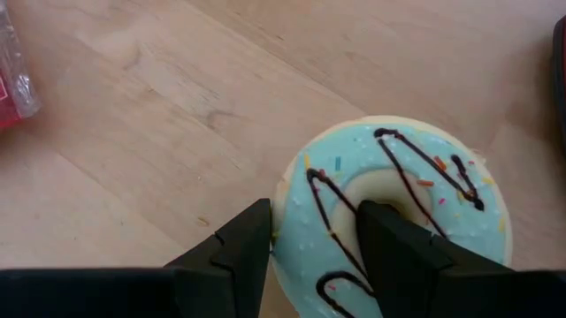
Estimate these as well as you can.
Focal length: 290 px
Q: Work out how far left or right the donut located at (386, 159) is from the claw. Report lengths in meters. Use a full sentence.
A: The lateral shift required before the jaws line up with the donut located at (386, 159) is 0.023m to the right.
